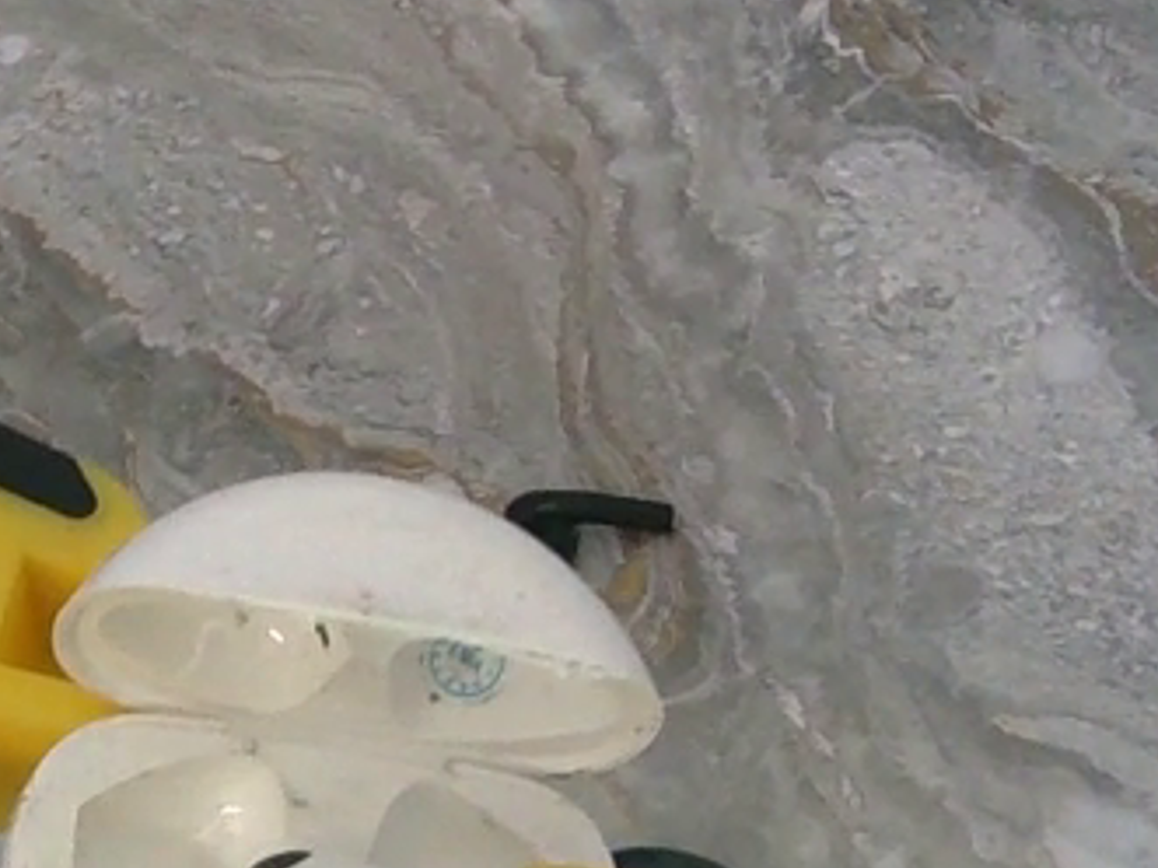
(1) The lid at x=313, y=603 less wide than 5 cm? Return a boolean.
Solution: true
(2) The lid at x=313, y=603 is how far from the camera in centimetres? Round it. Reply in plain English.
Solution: The distance from the camera to the lid at x=313, y=603 is 10 cm.
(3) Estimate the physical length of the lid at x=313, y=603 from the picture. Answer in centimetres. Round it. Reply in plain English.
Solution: Measured along its longest side, the lid at x=313, y=603 is about 4 cm.
